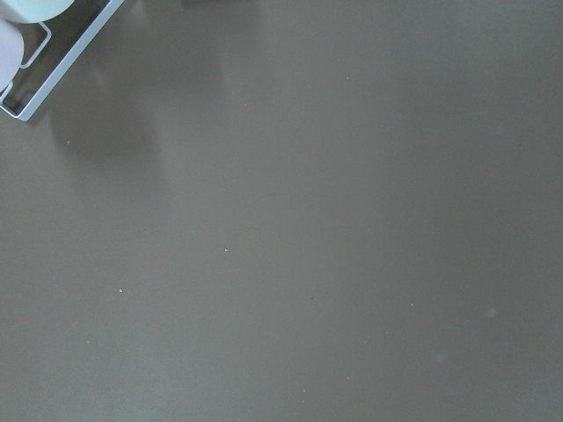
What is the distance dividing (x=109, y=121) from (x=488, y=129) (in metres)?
0.369

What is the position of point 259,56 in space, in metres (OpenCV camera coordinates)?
(-0.021, -0.153, 0.399)

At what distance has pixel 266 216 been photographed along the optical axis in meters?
0.397

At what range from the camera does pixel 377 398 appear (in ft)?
1.302

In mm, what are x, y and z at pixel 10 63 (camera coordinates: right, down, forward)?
(-202, -112, 303)

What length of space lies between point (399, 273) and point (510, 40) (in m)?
0.254

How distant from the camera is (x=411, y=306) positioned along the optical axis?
0.397 meters

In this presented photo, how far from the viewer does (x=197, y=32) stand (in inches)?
15.72

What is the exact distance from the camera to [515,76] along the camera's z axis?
39.9 cm

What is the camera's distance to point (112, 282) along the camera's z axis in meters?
0.397

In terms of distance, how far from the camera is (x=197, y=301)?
0.397 m

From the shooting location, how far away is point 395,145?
0.398 meters

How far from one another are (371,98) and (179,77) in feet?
0.615

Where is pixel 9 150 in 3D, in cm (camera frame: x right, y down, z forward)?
(-26.6, -6.1, 39.7)

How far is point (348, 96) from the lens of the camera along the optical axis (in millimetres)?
398

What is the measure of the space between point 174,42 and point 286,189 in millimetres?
180

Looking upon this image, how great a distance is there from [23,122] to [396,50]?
0.370m

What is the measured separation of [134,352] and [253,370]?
11.7cm
